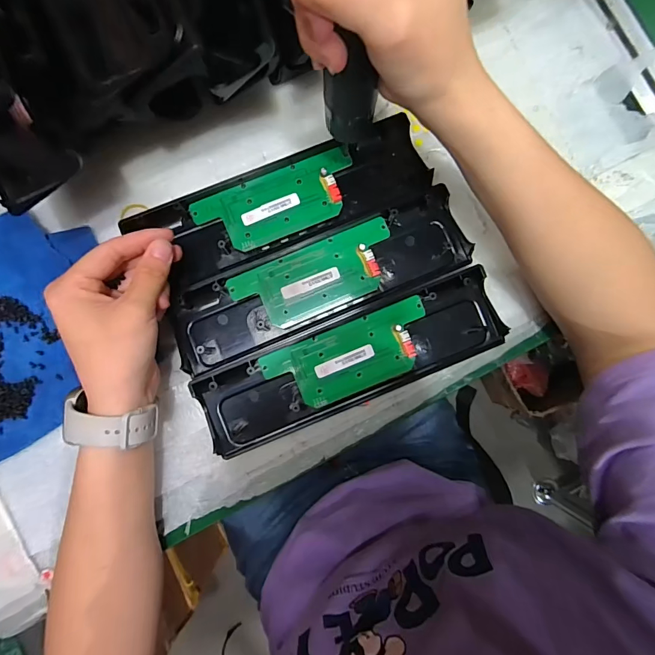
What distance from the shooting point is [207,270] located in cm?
31.8

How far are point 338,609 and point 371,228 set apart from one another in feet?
0.981

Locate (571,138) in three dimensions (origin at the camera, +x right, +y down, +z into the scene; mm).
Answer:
(214, -166, 338)

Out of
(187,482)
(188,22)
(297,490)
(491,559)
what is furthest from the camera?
(297,490)

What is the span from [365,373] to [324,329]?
4.8cm

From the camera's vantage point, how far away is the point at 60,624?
259 millimetres

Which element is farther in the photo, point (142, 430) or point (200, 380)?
point (200, 380)

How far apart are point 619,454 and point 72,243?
1.376ft

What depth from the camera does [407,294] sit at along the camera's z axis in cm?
31.1

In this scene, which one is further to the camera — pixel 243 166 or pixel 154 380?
pixel 243 166

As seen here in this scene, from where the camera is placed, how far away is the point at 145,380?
0.258 metres

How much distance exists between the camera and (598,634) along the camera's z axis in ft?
0.638

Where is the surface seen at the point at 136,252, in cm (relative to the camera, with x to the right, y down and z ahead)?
(-13.3, -5.2, 26.9)

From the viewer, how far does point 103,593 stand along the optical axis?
0.257 meters

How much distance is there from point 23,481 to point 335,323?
0.283 m

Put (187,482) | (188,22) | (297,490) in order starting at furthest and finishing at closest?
1. (297,490)
2. (187,482)
3. (188,22)

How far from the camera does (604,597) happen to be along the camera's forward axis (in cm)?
20.7

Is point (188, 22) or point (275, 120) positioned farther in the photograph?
point (275, 120)

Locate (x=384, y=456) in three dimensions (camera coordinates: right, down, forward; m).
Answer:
(0.075, 0.170, 0.507)

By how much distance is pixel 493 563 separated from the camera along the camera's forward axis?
0.258 meters

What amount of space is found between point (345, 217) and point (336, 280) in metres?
0.055

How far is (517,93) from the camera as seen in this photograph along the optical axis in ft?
1.113

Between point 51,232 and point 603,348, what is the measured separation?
0.431m
